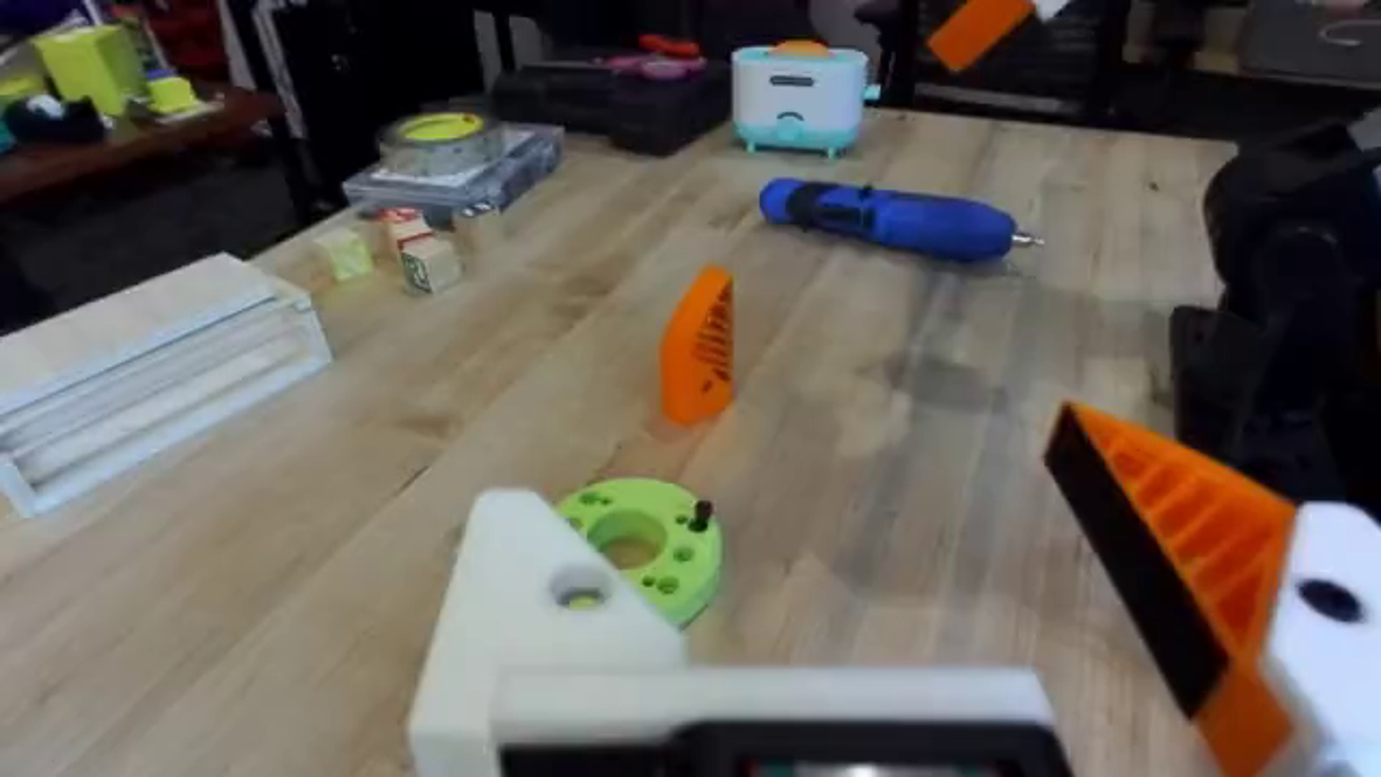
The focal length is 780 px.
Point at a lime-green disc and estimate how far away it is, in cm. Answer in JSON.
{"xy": [639, 519], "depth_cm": 38.2}
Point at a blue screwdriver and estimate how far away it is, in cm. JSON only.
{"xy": [952, 227], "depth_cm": 59.2}
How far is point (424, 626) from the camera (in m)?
0.354
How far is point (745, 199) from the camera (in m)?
0.729
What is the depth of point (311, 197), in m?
2.642
